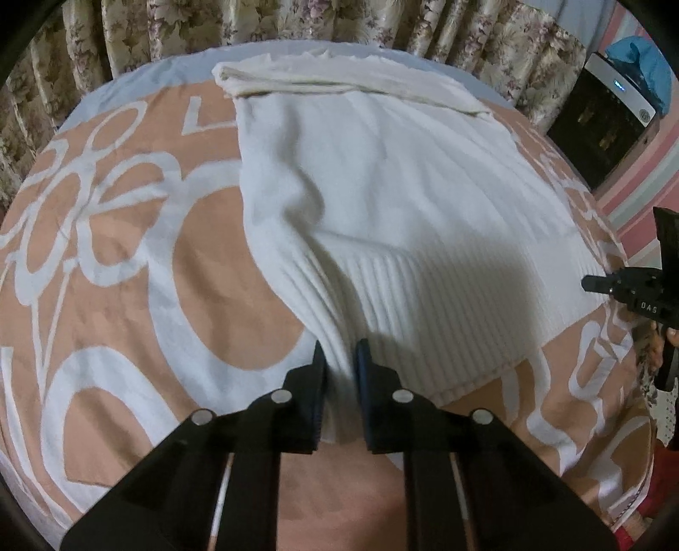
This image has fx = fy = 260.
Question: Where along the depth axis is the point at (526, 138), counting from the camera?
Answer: Maybe 35.3 cm.

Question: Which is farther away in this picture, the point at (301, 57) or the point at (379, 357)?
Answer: The more distant is the point at (301, 57).

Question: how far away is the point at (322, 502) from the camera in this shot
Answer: It's about 8.8 cm away.

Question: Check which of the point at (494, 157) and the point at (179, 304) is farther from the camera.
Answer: The point at (494, 157), I'd say.

